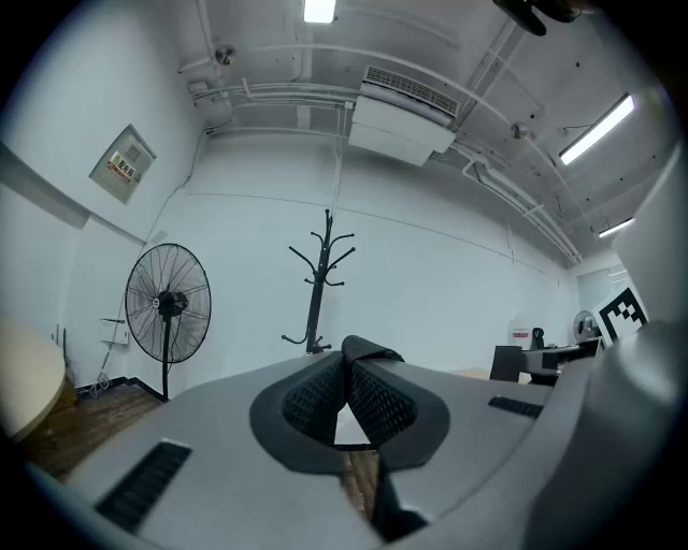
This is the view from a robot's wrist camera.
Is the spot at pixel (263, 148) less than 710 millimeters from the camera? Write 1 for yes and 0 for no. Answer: 0
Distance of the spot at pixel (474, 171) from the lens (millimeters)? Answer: around 1679 millimeters
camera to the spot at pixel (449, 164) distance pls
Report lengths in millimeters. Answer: around 1984 millimeters
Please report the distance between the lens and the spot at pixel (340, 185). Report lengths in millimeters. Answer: around 1732 millimeters
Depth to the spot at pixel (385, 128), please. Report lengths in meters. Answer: around 1.389 meters
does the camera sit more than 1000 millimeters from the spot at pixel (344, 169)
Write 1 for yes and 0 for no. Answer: 1
